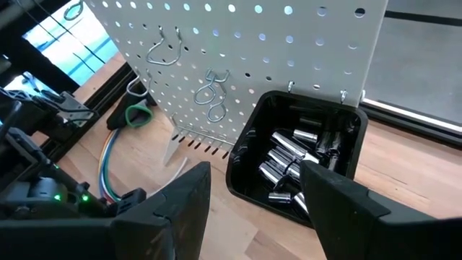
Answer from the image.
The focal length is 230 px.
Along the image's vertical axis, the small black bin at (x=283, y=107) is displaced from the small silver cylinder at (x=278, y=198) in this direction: up.
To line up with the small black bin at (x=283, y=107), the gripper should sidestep right.
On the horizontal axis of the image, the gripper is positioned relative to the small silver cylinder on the left.
